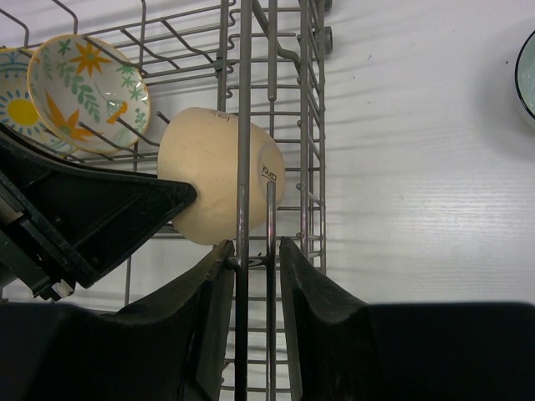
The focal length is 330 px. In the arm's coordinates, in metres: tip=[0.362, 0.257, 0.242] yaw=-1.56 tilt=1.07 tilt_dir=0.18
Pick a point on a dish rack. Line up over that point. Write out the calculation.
Dish rack: at (287, 87)
Going straight down, the gripper lands at: (257, 245)
Gap right in the picture ≈ -0.029 m (as if seen from straight overhead; perspective puts the point's pixel right of the landing spot)
Gap up in the picture ≈ 0.179 m
Picture right, in the arm's axes = (cos(yaw), sin(yaw)) = (cos(-1.56), sin(-1.56)) = (0.011, -1.000)
Picture up, in the arm's axes = (-sin(yaw), cos(yaw)) = (1.000, 0.011)
Move = gap right · picture right + gap up · picture up = -0.029 · (0.011, -1.000) + 0.179 · (1.000, 0.011) = (0.179, 0.031) m
New position = tip + move = (0.362, 0.257) + (0.179, 0.031) = (0.541, 0.288) m
Distance to move = √(0.179² + 0.031²) = 0.182 m
Already lined up (within 0.02 m)? 0.182 ≥ 0.02, so no
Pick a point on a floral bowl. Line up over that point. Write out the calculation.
Floral bowl: at (78, 83)
Going straight down, the gripper lands at: (257, 245)
Gap right in the picture ≈ -0.252 m
Gap up in the picture ≈ 0.189 m
Picture right, in the arm's axes = (cos(yaw), sin(yaw)) = (cos(-1.56), sin(-1.56)) = (0.011, -1.000)
Picture up, in the arm's axes = (-sin(yaw), cos(yaw)) = (1.000, 0.011)
Move = gap right · picture right + gap up · picture up = -0.252 · (0.011, -1.000) + 0.189 · (1.000, 0.011) = (0.186, 0.254) m
New position = tip + move = (0.362, 0.257) + (0.186, 0.254) = (0.548, 0.511) m
Distance to move = √(0.186² + 0.254²) = 0.315 m
Already lined up (within 0.02 m)? 0.315 ≥ 0.02, so no
